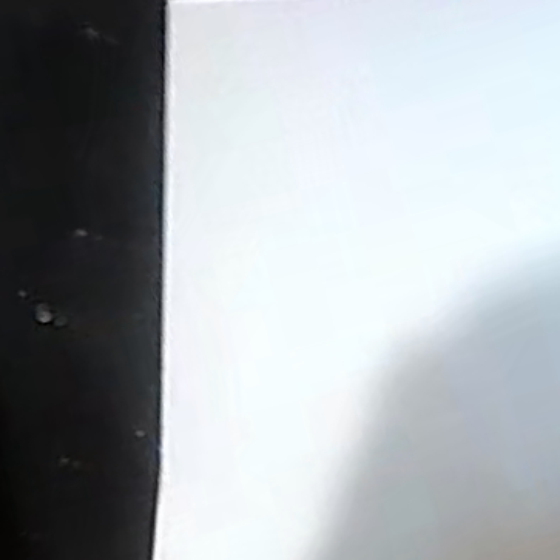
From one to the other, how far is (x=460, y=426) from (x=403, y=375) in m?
0.044

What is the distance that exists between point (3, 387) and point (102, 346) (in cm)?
6.1

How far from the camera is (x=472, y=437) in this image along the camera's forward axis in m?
0.528

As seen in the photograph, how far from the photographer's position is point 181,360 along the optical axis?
0.545 meters

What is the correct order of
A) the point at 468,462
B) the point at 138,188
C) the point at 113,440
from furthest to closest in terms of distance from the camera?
1. the point at 138,188
2. the point at 113,440
3. the point at 468,462

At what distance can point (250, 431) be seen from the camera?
537 mm

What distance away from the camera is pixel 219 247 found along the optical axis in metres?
0.565

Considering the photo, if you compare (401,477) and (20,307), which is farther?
(20,307)

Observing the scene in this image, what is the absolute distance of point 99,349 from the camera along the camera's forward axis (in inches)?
24.02

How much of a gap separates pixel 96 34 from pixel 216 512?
343mm

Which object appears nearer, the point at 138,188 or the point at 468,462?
the point at 468,462

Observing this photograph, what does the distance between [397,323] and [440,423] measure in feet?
0.208

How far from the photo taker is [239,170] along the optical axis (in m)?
0.579

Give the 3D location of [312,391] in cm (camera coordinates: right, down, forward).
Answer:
(1.9, 6.3, 54.7)

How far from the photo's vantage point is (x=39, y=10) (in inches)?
27.36

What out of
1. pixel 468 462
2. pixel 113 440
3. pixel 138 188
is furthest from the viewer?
pixel 138 188

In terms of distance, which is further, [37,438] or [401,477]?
[37,438]

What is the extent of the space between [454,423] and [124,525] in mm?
198

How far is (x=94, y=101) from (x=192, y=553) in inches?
12.27

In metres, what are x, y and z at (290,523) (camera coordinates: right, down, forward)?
(0.006, 0.132, 0.521)

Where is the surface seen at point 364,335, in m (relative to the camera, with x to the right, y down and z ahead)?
(0.049, 0.032, 0.555)

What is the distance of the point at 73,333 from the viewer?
2.017 feet

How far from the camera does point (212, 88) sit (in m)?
0.590
